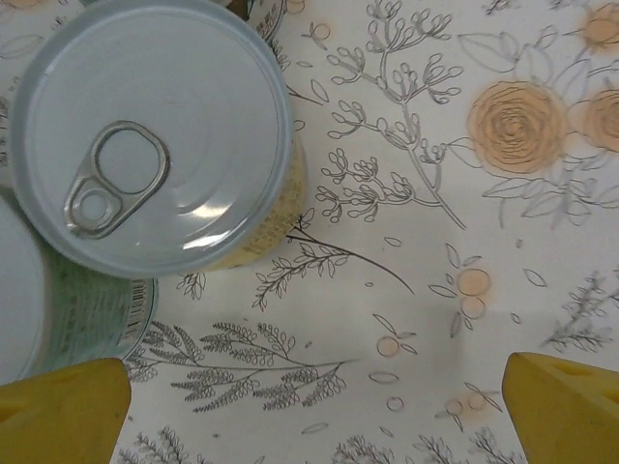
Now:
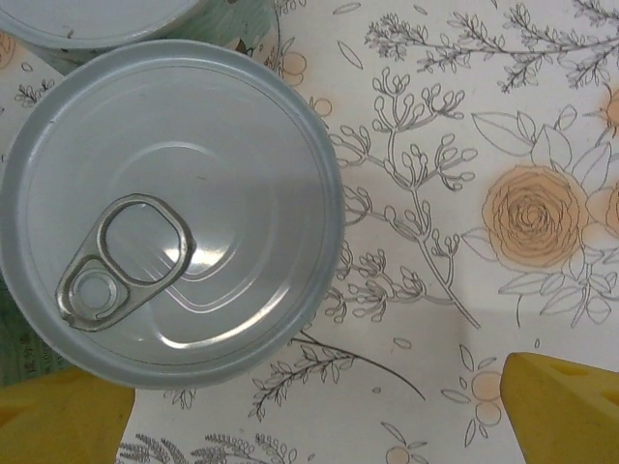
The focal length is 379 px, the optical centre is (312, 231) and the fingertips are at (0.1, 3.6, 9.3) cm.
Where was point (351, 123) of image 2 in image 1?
[347, 45]
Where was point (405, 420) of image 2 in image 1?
[395, 313]
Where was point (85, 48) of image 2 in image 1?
out of view
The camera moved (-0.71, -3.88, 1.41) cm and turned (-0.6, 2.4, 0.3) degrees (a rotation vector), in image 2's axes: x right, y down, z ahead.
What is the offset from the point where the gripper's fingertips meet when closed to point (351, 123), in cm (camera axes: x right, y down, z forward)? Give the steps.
Same point in image 1: (347, 45)
Lens distortion: small
Without the rotation = (347, 45) rotated by (0.6, -2.4, -0.3) degrees = (330, 40)
Parallax in y = 40 - 123 = -83 px
Pixels from centre = 40 - 231 = -191 px
Depth = (focal length * move down - pixels from centre * move ahead) / parallax = (379 * (-3.88) - (-191) * 1.41) / (-83) = (-1470.52 - (-269.31)) / (-83) = -1201.21 / (-83) = 14.5 cm
Right of the camera = (x - centre x) * depth / focal length = (351 - 312) * 14.5 / 379 = 1.5 cm
Down from the camera = (y - centre y) * depth / focal length = (123 - 231) * 14.5 / 379 = -4.1 cm
Offset = (right, down, depth) - fingertips = (1.5, -4.1, 14.5) - (0.1, 3.6, 9.3) = (1.4, -7.7, 5.2) cm
Between the fingers? no
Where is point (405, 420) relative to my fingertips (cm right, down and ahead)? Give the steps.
Same point in image 1: (395, 313)
Lens distortion: small
Without the rotation = (395, 313) rotated by (0.6, -2.4, -0.3) degrees = (379, 308)
Parallax in y = 308 - 420 = -112 px
Pixels from centre = 308 - 231 = 77 px
Depth = (focal length * move down - pixels from centre * move ahead) / parallax = (379 * (-3.88) - 77 * 1.41) / (-112) = (-1470.52 - 108.57) / (-112) = -1579.09 / (-112) = 14.1 cm
Right of the camera = (x - centre x) * depth / focal length = (405 - 312) * 14.1 / 379 = 3.5 cm
Down from the camera = (y - centre y) * depth / focal length = (420 - 231) * 14.1 / 379 = 7.0 cm
Offset = (right, down, depth) - fingertips = (3.5, 7.0, 14.1) - (0.1, 3.6, 9.3) = (3.4, 3.4, 4.8) cm
Between the fingers? no
